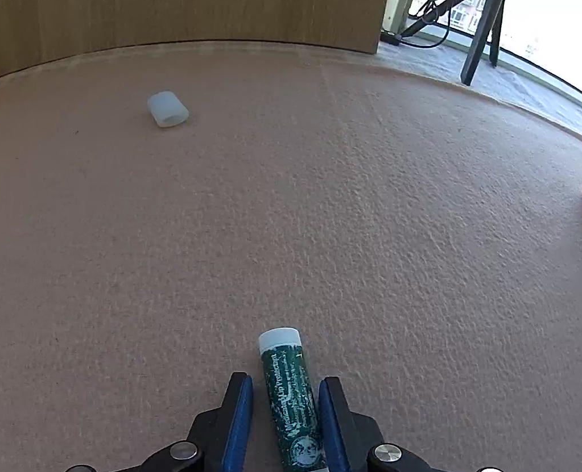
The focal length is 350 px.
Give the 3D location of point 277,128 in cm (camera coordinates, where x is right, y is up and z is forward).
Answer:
(-0.9, 7.2, 22.5)

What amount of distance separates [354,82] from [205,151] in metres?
0.16

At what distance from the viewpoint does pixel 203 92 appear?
9.79 inches

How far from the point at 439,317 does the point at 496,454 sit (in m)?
0.07

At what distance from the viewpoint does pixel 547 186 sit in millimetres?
247

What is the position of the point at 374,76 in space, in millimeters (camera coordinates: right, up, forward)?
(79, 155, 306)

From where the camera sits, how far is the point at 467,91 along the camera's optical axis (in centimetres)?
33.5

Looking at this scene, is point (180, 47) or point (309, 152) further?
point (180, 47)

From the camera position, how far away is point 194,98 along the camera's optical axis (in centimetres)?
24.2

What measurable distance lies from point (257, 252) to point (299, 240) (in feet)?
0.07

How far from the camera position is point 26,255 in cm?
14.3

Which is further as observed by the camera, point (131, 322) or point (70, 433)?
point (131, 322)

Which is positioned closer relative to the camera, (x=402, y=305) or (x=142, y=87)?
(x=402, y=305)

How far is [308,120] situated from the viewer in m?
0.24

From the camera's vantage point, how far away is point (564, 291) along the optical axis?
0.574 ft

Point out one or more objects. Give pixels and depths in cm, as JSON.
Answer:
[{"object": "counter", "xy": [168, 274], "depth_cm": 14.7}]

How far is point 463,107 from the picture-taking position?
0.30m

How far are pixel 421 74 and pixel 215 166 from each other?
0.28m
